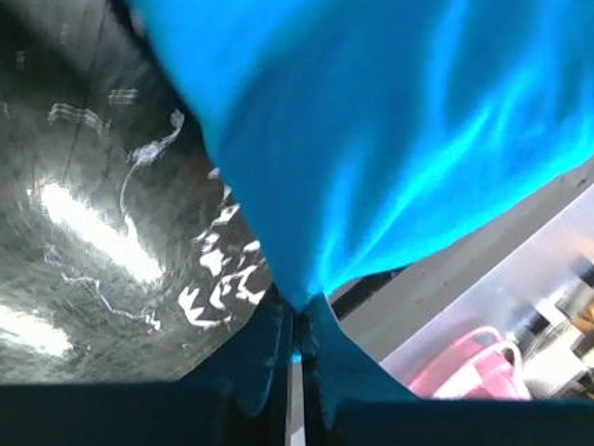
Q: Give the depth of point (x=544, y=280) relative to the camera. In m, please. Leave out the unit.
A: 0.602
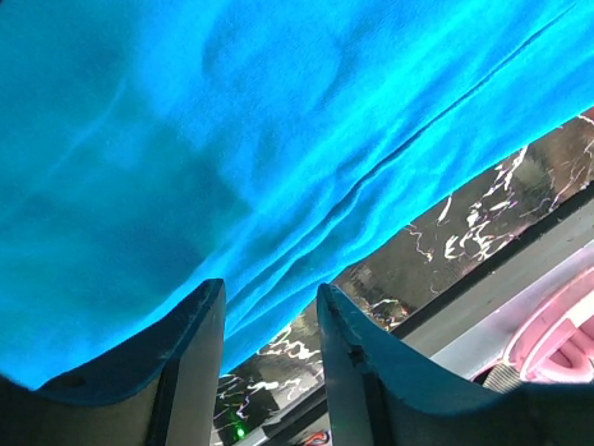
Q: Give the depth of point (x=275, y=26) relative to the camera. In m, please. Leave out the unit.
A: 0.109
